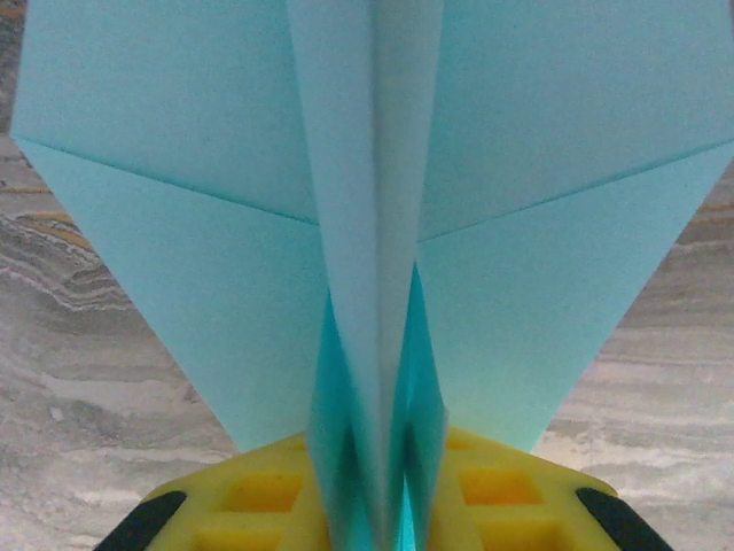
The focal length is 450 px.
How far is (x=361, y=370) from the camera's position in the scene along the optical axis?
2.72 inches

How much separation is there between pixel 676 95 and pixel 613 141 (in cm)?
1.1

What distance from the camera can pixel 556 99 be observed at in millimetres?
68

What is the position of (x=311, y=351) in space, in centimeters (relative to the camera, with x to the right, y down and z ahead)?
(-1.1, 1.4, 8.2)

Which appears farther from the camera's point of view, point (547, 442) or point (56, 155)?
point (547, 442)

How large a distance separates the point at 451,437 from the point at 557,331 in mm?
27

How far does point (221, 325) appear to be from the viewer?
0.268ft

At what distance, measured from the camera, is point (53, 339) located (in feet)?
0.285

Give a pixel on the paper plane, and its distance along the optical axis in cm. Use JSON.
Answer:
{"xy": [172, 172], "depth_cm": 7.3}

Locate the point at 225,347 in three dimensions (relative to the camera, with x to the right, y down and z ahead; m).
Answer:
(-0.027, 0.013, 0.083)

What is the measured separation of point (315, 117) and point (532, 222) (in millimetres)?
39

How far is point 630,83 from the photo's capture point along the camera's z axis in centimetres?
6.7

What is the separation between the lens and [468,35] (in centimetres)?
6.6

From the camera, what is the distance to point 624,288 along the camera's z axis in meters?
0.078

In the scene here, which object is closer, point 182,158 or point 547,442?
point 182,158

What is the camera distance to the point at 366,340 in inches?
2.69

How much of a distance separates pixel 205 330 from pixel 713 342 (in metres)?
0.099
